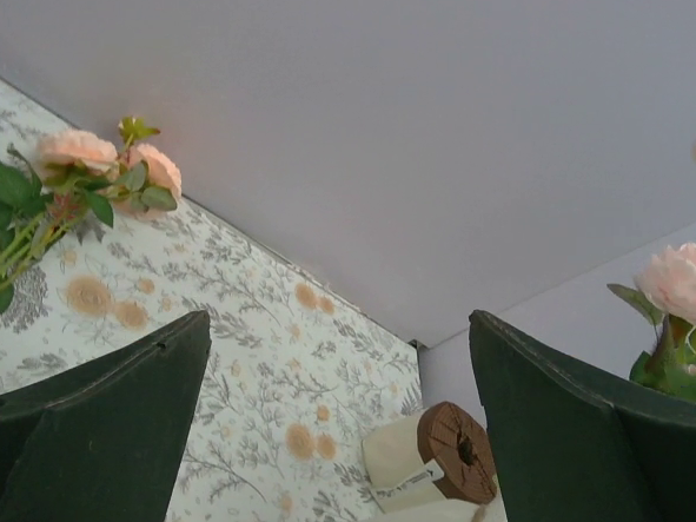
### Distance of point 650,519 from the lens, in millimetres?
Depth: 65 mm.

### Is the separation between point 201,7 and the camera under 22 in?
yes

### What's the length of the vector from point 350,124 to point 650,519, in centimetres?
About 49.5 cm.

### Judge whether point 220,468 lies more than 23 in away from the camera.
no

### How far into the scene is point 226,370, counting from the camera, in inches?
The depth is 18.9 in.

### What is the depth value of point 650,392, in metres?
Its depth is about 0.083 m.

